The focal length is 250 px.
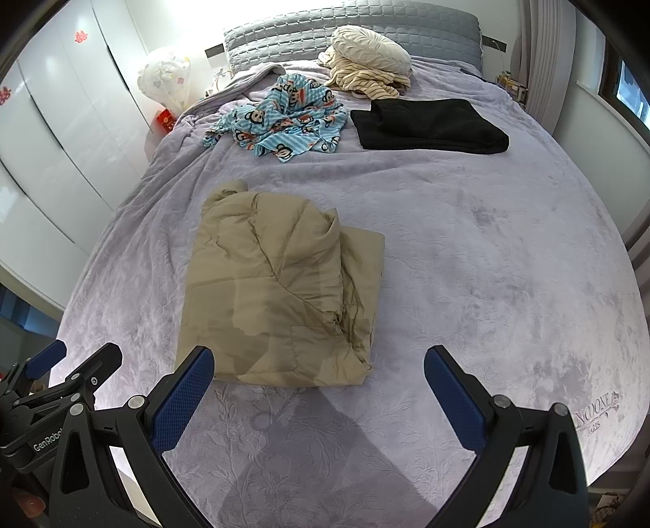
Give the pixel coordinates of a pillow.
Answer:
(369, 48)

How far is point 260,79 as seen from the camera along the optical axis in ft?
3.136

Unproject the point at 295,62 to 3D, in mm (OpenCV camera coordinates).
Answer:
(-130, -1219, 1024)

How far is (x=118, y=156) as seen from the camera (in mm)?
1243

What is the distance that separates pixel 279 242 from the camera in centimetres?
33.9

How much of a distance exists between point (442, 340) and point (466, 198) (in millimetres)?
335

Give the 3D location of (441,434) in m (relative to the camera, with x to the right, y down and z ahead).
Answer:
(0.173, 0.220, 0.270)

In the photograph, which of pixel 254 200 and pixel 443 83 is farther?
pixel 443 83

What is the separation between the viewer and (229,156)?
69.1 cm

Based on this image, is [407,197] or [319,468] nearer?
[319,468]

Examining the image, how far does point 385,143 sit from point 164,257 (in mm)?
625

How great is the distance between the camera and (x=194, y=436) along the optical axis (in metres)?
0.299

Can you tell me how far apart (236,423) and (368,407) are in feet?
0.637

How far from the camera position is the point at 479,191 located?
1.567 ft

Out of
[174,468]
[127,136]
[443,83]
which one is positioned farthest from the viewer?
[127,136]

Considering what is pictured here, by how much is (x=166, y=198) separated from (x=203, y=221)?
308mm

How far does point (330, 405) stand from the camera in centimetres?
31.9

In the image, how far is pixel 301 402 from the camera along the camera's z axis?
0.323 meters
